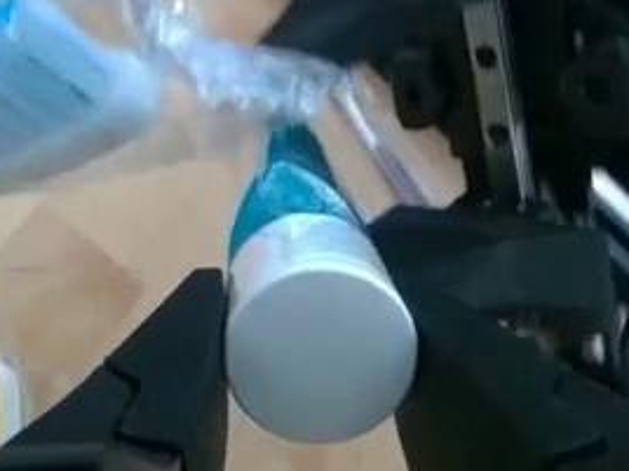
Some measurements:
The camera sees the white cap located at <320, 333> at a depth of 3.3 in.
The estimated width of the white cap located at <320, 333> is 0.8 in.
